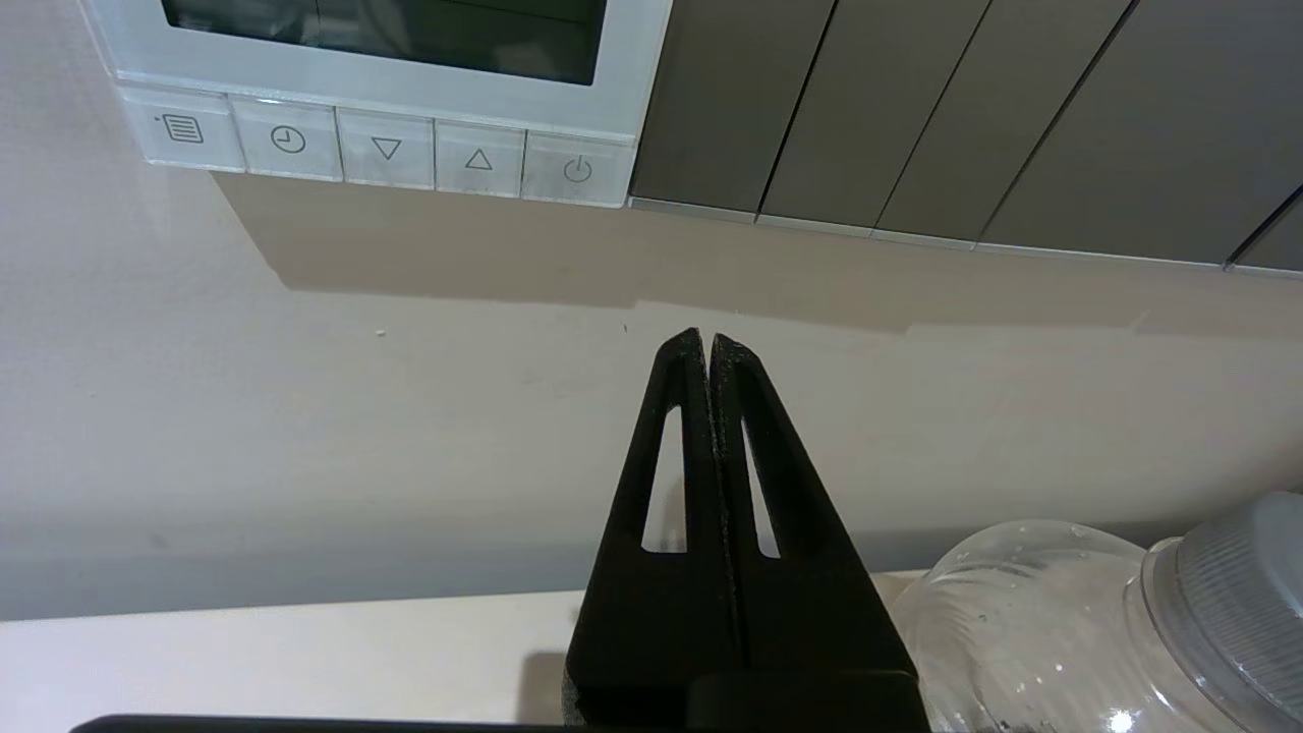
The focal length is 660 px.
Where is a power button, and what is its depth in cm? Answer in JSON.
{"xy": [576, 166], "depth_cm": 12.6}
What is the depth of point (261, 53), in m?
0.103
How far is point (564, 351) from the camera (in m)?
0.191
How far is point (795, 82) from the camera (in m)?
0.123
